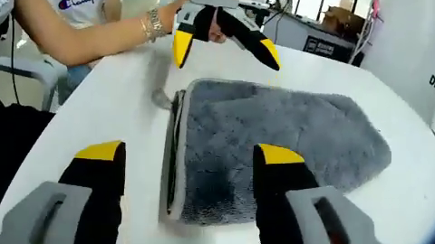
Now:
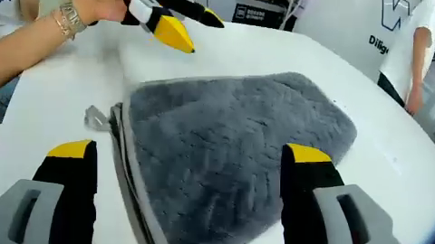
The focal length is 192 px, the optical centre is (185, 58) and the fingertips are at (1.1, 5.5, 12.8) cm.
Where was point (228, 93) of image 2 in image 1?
[277, 100]
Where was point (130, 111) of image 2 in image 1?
[190, 98]
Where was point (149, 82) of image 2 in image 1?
[211, 79]
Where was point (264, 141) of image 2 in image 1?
[297, 142]
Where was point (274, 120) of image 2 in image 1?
[312, 130]
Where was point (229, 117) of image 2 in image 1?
[272, 118]
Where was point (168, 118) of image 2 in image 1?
[219, 107]
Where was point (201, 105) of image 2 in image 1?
[250, 104]
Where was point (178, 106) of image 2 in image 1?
[230, 100]
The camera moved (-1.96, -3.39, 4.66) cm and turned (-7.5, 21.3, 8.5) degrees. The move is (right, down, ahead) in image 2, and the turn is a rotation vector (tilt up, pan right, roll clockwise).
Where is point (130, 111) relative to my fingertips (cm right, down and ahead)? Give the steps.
Same point in image 1: (190, 98)
Lens distortion: too large to triangulate
Depth ≈ 19.3 cm
Right of the camera ≈ -5.9 cm
Down from the camera ≈ 5.7 cm
Offset = (right, down, depth) - fingertips = (-5.9, 5.7, 19.3) - (1.1, 5.5, 12.8) = (-7.0, 0.2, 6.5) cm
If I closed now, would that point be between the fingertips? no
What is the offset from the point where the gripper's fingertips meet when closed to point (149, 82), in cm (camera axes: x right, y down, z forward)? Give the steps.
Same point in image 1: (211, 79)
Lens distortion: small
Without the rotation = (211, 79) rotated by (7.5, -21.3, -8.5) degrees = (140, 55)
Parallax in y = 55 - 82 = -27 px
Pixels from centre = 55 - 58 = -3 px
Depth = (focal length * move down - pixels from centre * move ahead) / parallax = (192 * (-3.39) - (-3) * 4.66) / (-27) = (-650.88 - (-13.98)) / (-27) = -636.9 / (-27) = 23.6 cm
Right of the camera ≈ -4.5 cm
Down from the camera ≈ 3.1 cm
Offset = (right, down, depth) - fingertips = (-4.5, 3.1, 23.6) - (1.1, 5.5, 12.8) = (-5.6, -2.4, 10.8) cm
If I closed now, would that point be between the fingertips? no
